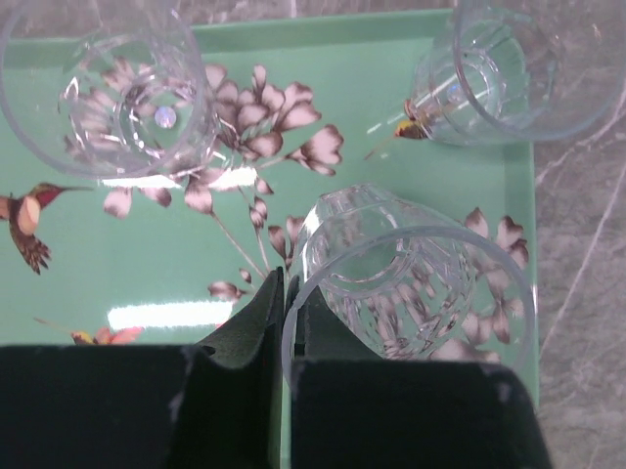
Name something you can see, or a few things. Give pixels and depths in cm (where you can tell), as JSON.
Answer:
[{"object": "held glass", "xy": [411, 284]}, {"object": "tray", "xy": [147, 264], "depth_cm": 25.4}]

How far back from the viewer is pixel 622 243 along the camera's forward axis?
0.281 metres

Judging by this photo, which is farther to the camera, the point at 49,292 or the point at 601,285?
the point at 601,285

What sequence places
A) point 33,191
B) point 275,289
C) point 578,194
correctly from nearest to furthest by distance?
point 275,289 < point 33,191 < point 578,194

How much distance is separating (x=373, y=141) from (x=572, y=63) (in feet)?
0.497

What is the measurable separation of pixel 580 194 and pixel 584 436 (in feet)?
0.621

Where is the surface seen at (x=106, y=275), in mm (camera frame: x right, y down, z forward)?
(-137, 25, 253)

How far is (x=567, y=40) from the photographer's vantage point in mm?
261

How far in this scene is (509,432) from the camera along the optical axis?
2.9cm

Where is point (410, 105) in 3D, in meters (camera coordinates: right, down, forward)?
(0.066, -0.088, 0.254)

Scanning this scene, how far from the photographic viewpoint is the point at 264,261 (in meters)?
0.259

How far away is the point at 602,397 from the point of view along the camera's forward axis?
0.965 feet

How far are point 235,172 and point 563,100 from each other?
231mm

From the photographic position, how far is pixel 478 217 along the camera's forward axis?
26.6 centimetres

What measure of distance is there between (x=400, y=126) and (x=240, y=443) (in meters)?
0.234

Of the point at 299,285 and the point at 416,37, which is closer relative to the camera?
the point at 299,285

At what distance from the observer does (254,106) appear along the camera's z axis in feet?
0.812

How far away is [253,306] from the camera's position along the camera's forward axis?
0.348 feet
